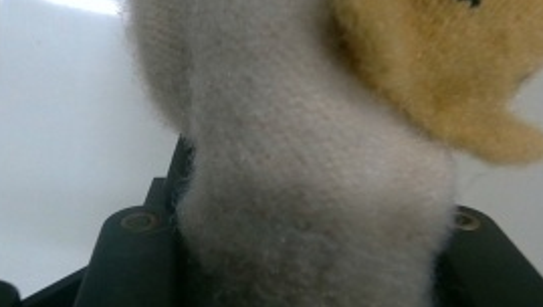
From the camera's viewpoint, the farther of pixel (114, 85) and pixel (152, 239) is pixel (114, 85).
distance from pixel (152, 239) to pixel (89, 45) is roughly 13 cm
The real-world distance between pixel (114, 85) and pixel (386, 267) is approximately 15 cm.
